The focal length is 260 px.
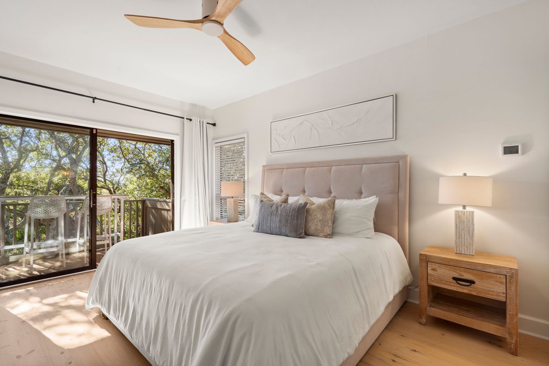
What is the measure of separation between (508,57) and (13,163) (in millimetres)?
5126

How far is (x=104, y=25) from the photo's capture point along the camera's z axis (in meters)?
2.37

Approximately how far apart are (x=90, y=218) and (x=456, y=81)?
182 inches

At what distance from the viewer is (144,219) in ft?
17.6

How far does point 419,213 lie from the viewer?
2555mm

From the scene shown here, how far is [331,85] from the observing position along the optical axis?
10.6 feet

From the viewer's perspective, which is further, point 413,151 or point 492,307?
point 413,151

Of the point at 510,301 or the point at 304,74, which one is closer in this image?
the point at 510,301

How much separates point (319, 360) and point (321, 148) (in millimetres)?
2505

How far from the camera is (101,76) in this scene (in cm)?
348

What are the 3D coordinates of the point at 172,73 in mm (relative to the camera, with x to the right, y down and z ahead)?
(-1343, -1433, 3393)

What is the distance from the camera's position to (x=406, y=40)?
2627 millimetres

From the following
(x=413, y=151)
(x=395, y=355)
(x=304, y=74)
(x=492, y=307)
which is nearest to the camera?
(x=395, y=355)

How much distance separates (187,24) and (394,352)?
2.82m

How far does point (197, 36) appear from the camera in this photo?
2535mm

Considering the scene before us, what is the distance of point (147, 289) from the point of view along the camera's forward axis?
1588mm

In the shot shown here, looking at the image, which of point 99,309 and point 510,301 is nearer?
point 510,301

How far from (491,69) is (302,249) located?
7.30ft

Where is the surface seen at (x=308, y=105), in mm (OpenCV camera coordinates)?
(450, -1037, 3455)

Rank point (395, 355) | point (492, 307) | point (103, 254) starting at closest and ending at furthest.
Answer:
1. point (395, 355)
2. point (492, 307)
3. point (103, 254)

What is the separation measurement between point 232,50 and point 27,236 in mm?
3303

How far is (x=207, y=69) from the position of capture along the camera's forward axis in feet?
10.7

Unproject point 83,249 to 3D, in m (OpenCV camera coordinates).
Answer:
(-2.63, 0.91, 3.56)
